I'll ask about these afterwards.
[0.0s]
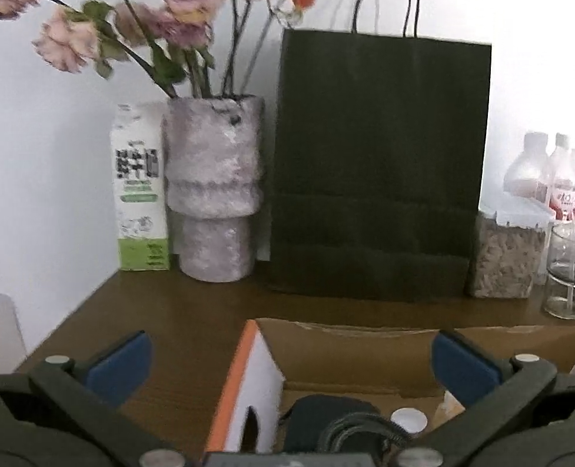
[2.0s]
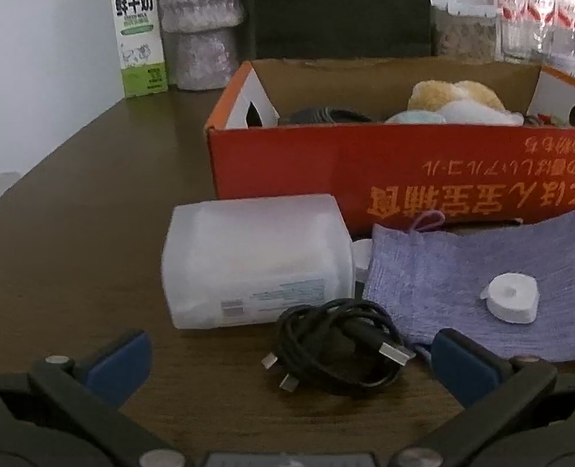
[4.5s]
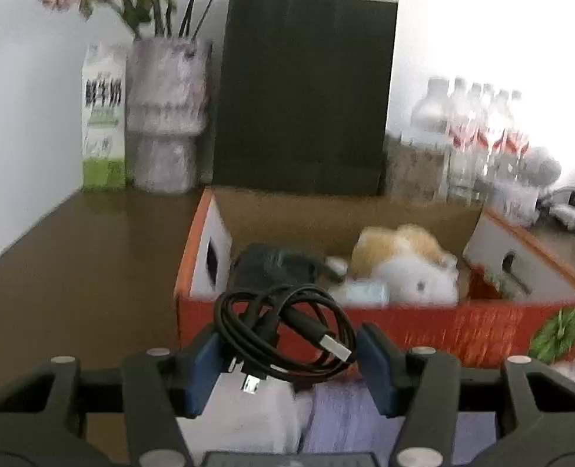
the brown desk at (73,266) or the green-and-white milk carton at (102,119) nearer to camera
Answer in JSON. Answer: {"estimate": "brown desk"}
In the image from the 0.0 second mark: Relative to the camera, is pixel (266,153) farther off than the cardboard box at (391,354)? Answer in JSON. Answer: {"estimate": true}
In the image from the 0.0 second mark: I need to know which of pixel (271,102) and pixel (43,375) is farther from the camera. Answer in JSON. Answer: {"estimate": "pixel (271,102)"}
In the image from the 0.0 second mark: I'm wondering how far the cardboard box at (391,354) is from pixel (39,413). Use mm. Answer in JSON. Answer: {"estimate_mm": 323}
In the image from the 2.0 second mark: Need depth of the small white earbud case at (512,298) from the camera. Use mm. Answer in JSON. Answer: {"estimate_mm": 187}
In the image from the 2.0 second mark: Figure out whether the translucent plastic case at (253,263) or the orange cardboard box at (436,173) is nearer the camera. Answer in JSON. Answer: {"estimate": "translucent plastic case"}
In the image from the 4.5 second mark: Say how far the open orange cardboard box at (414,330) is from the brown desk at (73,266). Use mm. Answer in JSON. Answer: {"estimate_mm": 347}
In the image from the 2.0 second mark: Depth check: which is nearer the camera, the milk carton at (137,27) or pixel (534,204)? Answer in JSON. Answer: {"estimate": "pixel (534,204)"}
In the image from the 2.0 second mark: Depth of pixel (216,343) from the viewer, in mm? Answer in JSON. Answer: {"estimate_mm": 202}
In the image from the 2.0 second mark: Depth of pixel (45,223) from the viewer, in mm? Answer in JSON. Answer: {"estimate_mm": 315}
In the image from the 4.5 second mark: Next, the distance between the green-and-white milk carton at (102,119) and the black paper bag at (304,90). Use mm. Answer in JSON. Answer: {"estimate_mm": 321}
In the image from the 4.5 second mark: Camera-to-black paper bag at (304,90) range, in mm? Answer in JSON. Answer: {"estimate_mm": 623}
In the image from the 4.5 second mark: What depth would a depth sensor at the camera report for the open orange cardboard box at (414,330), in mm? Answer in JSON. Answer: {"estimate_mm": 277}
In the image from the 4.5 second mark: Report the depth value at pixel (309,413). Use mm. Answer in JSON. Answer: {"estimate_mm": 248}
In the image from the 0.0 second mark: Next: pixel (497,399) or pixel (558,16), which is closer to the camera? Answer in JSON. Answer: {"estimate": "pixel (497,399)"}
